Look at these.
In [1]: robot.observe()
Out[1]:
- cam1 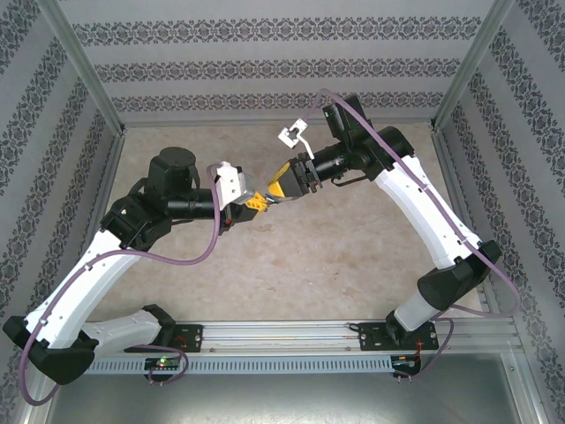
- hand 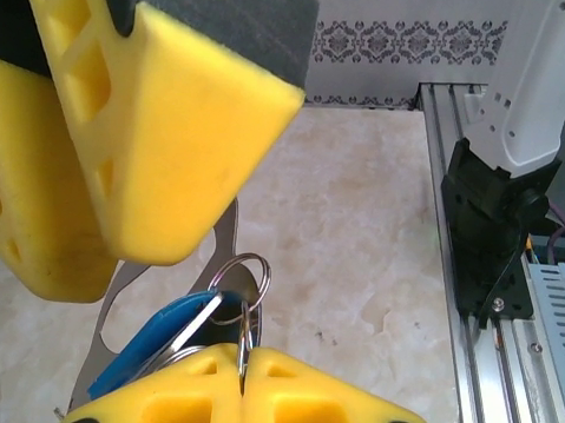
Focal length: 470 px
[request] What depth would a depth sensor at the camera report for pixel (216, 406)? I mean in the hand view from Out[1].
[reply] 6.9 centimeters
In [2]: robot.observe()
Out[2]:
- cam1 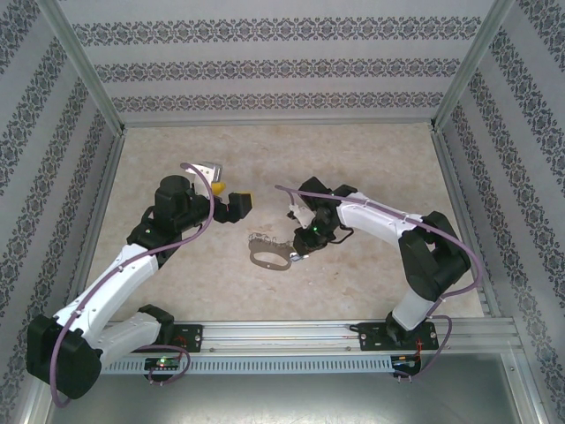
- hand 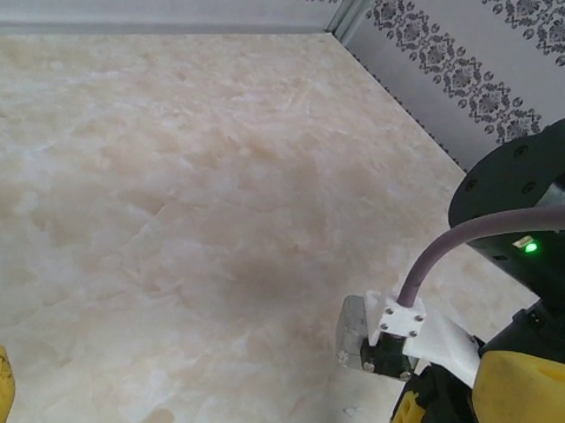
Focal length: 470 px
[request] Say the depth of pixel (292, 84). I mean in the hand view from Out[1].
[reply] 8.0 centimeters
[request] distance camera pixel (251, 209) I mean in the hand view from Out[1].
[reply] 60.2 centimeters
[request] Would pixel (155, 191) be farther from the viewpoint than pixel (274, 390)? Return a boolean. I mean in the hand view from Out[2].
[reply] True
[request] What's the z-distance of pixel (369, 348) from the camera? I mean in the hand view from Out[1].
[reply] 47.6 centimeters
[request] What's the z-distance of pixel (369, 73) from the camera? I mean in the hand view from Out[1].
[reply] 76.1 centimeters
